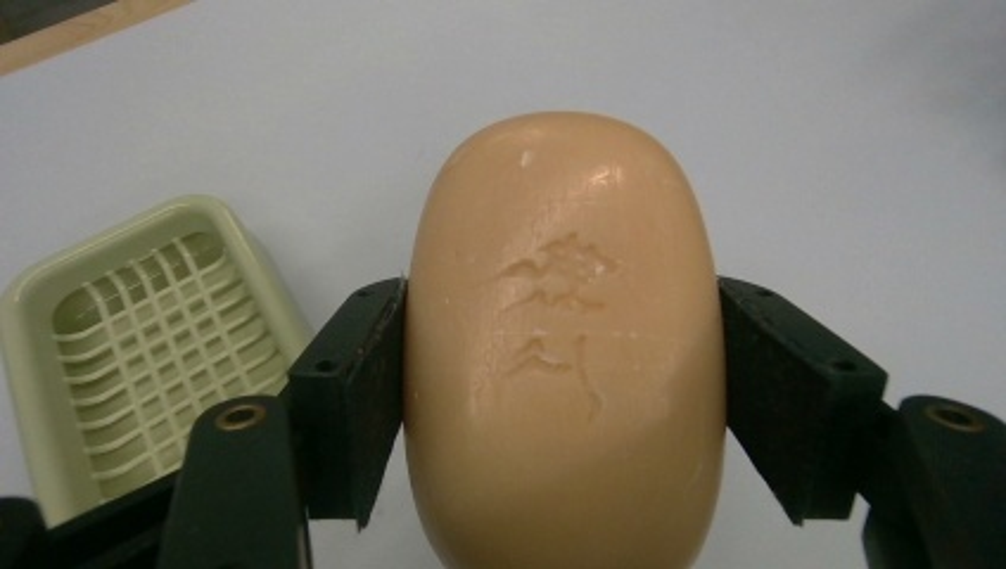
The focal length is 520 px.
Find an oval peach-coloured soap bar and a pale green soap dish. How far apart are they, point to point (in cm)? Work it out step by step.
Oval peach-coloured soap bar: at (563, 337), depth ≈ 7.7 cm
Pale green soap dish: at (153, 323), depth ≈ 19.1 cm
Gap across the image ≈ 14.0 cm
Depth gap = 19.1 - 7.7 = 11.4 cm
Straight-line distance = √(gap across the image² + depth gap²) = √(14.0² + 11.4²) = 18.1 cm
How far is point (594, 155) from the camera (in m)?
0.086
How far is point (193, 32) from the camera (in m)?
0.305
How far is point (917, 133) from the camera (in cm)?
25.1
